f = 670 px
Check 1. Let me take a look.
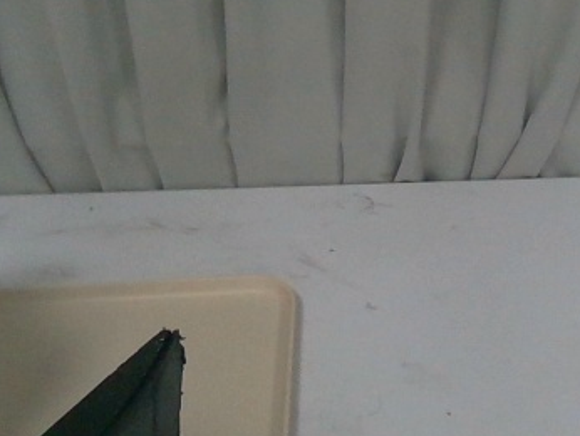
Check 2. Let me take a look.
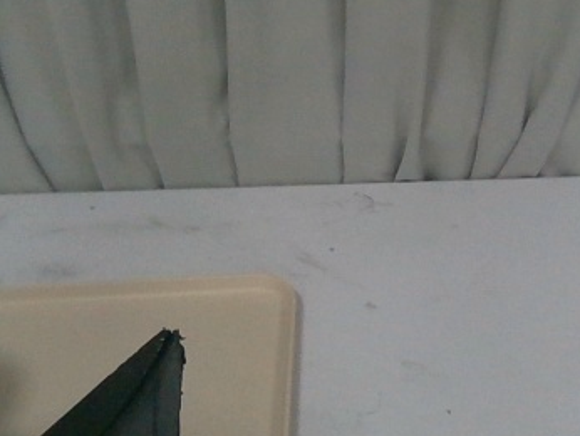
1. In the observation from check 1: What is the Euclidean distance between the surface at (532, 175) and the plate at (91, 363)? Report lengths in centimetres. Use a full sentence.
The actual distance between the surface at (532, 175) and the plate at (91, 363) is close to 42.5 centimetres.
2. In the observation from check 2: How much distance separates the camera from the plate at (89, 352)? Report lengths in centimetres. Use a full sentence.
The plate at (89, 352) has a depth from the camera of 49.1 centimetres.
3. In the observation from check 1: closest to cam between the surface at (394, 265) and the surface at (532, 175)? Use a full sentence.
In the depth comparison of the surface at (394, 265) and the surface at (532, 175), the closer one is the surface at (394, 265).
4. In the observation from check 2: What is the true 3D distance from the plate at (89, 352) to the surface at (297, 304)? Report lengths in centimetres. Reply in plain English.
Straight-line distance, the plate at (89, 352) to the surface at (297, 304): 15.0 centimetres.
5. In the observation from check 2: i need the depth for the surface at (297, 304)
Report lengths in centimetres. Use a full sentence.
Seen from the camera, the surface at (297, 304) lies at a depth of 51.6 centimetres.
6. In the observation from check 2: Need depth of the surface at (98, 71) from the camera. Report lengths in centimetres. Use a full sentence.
The camera depth at the surface at (98, 71) is 57.3 centimetres.
